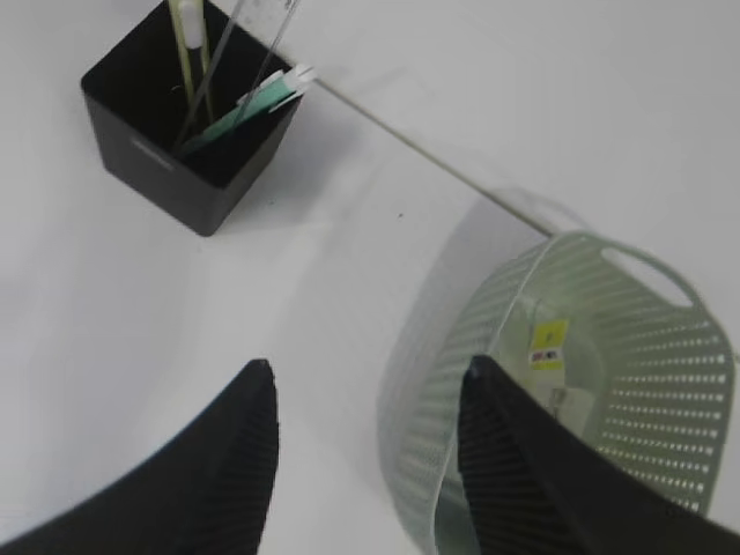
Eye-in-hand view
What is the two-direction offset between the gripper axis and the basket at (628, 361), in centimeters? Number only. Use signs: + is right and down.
(18.6, 15.9)
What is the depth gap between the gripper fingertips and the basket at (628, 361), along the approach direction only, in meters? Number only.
0.227
